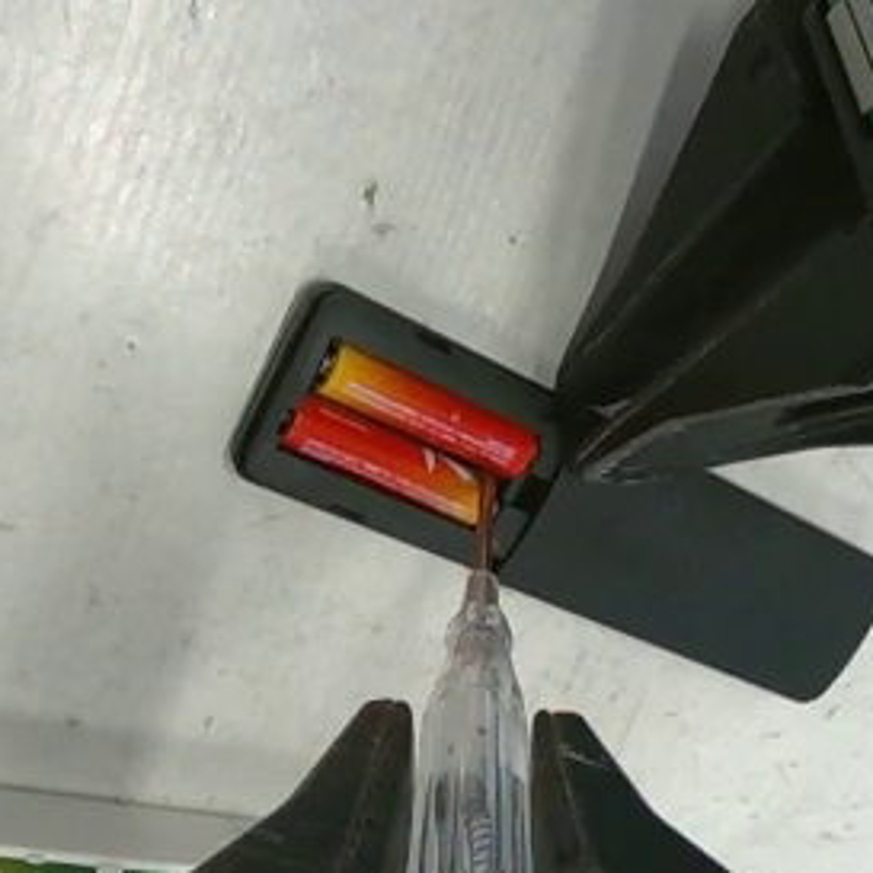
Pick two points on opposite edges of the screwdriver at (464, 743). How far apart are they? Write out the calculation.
True size ≈ 1.2 cm
Endpoints: (420, 743), (526, 743)
Size in pixels = 526 - 420 = 106 px
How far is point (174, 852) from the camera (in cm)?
22.9
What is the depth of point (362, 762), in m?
0.123
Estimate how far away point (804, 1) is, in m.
0.193
